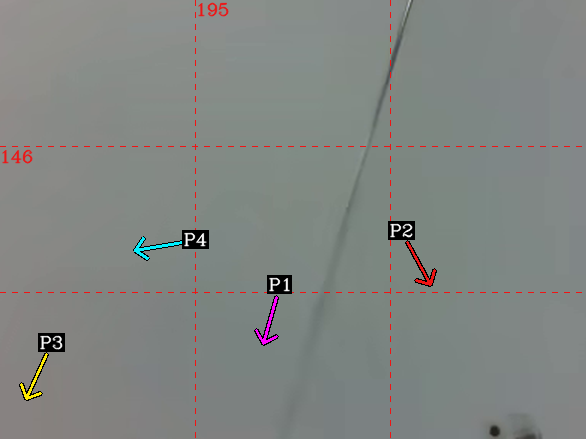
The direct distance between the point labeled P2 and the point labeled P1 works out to 15.2 cm.
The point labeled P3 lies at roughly 72.1 cm from the camera.
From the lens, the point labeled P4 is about 76.3 cm away.
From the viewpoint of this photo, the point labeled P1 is 75.6 cm away.
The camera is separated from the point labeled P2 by 78.8 cm.
